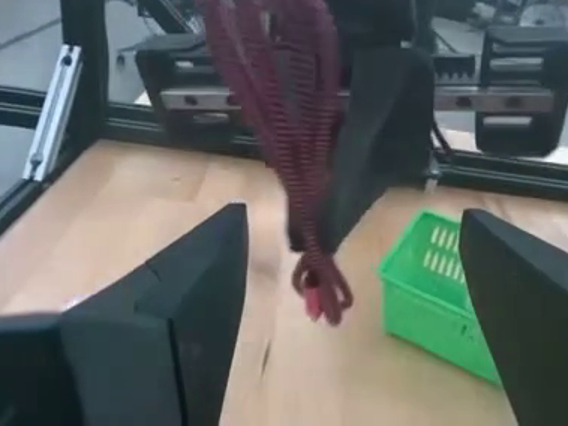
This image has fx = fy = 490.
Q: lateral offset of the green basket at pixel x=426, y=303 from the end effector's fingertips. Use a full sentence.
The left/right displacement of the green basket at pixel x=426, y=303 relative to the tool tip is 6.0 cm right.
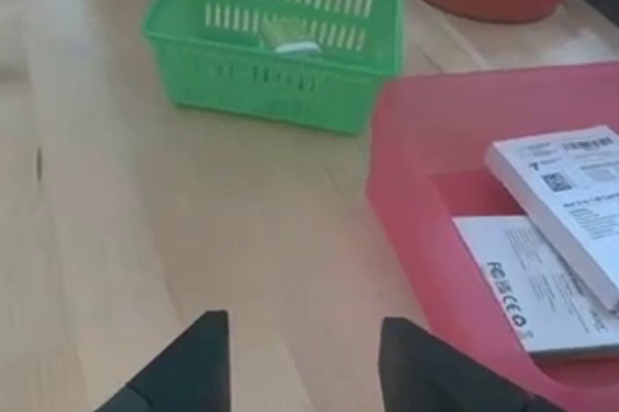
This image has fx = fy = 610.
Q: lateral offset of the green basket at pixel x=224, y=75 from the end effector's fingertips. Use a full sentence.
The left/right displacement of the green basket at pixel x=224, y=75 relative to the tool tip is 3.4 cm left.
